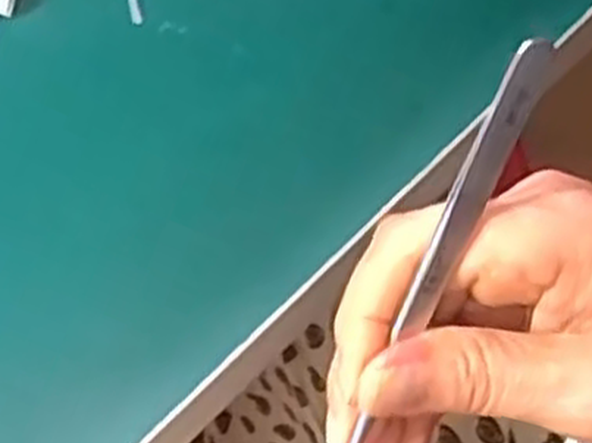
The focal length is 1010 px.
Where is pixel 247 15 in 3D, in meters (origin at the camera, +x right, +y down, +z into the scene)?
(-0.019, -0.079, 0.385)

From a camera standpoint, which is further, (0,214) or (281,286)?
(0,214)

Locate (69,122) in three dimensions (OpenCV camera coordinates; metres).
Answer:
(-0.083, -0.037, 0.375)

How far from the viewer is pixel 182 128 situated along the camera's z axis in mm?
366

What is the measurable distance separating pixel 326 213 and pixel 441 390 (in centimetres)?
9.6

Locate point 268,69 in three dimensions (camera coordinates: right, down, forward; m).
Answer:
(-0.010, -0.056, 0.369)

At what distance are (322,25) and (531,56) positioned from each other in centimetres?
16.5

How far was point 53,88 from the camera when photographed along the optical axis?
0.385 m

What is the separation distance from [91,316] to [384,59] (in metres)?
0.135

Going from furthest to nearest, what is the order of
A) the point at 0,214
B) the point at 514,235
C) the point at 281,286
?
1. the point at 0,214
2. the point at 281,286
3. the point at 514,235

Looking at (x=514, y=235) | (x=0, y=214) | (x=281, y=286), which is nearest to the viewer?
(x=514, y=235)

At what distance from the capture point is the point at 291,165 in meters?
0.344

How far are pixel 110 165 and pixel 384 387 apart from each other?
0.159 m

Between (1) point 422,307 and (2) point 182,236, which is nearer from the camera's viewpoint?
(1) point 422,307

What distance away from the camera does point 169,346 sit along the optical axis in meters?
0.317

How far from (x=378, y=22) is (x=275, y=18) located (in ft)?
0.132

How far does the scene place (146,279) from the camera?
1.098 ft

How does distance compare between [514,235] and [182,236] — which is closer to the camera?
[514,235]

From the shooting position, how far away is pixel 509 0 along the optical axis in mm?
363

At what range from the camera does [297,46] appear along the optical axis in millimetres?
370

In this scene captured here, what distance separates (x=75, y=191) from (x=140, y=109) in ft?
0.127

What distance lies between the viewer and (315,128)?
0.350 meters

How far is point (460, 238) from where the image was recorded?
0.792ft
